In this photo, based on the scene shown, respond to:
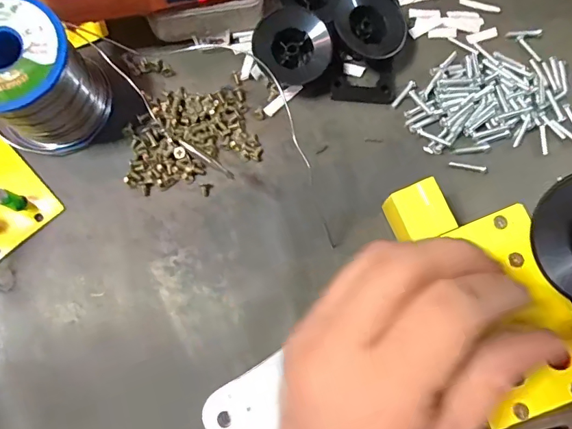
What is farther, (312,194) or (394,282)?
(312,194)

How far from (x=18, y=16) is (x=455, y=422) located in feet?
0.901

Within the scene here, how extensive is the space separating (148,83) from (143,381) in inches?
7.31

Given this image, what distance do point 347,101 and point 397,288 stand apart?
0.578ft

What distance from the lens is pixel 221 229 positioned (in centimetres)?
26.8

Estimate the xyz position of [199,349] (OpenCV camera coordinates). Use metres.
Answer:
(-0.050, 0.077, 0.249)

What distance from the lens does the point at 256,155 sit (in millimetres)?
274

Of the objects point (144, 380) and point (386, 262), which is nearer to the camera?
point (386, 262)

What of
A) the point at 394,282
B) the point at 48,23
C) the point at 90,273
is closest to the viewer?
the point at 394,282

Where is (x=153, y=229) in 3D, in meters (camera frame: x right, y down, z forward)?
(-0.081, 0.009, 0.267)

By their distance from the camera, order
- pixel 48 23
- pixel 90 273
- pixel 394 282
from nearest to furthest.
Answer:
1. pixel 394 282
2. pixel 48 23
3. pixel 90 273

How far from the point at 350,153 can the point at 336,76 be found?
5.2cm

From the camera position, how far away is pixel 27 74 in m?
0.222

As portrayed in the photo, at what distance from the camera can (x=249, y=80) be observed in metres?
0.286

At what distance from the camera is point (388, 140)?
27.9cm

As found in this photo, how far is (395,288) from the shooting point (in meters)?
0.139

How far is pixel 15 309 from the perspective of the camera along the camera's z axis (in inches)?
9.87

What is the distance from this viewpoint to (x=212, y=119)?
0.278 m

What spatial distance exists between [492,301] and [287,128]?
0.593 ft

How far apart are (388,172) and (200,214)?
122 mm

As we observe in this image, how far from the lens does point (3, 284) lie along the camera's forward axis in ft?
0.839

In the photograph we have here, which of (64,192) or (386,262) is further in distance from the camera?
(64,192)

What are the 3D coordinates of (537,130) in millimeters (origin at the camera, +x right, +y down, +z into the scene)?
(164, -55, 278)
